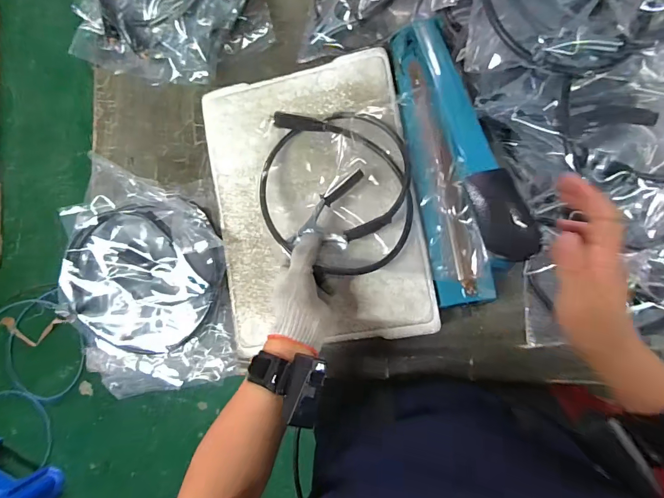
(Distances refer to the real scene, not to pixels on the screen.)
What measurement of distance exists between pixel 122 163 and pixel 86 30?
8.83 inches

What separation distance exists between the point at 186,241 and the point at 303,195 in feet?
0.609

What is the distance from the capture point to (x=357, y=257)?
0.541m

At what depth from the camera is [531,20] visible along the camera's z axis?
18.67 inches

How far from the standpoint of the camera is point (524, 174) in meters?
0.487

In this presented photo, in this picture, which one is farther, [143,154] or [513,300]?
[143,154]

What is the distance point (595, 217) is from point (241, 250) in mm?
422

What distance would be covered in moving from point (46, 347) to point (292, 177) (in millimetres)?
1722

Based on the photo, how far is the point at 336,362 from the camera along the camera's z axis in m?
0.577

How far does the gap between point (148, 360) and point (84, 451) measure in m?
1.397

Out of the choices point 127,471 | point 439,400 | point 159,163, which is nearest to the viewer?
point 439,400

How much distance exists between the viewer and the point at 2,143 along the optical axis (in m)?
1.640

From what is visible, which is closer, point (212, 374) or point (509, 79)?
point (509, 79)

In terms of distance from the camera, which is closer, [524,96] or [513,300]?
[524,96]

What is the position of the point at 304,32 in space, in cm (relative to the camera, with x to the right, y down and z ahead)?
(-4.7, -36.0, 63.9)

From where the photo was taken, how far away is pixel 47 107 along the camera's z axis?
1718mm

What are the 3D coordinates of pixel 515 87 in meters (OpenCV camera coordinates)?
(0.217, -0.192, 0.479)

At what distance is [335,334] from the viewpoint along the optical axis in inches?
21.02

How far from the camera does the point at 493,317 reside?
1.885 feet

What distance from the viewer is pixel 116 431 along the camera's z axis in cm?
155.2

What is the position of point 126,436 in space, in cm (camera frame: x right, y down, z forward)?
(-86.1, 78.3, 154.7)

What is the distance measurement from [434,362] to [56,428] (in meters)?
1.705

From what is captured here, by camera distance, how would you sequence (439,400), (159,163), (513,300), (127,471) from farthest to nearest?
(127,471), (159,163), (513,300), (439,400)
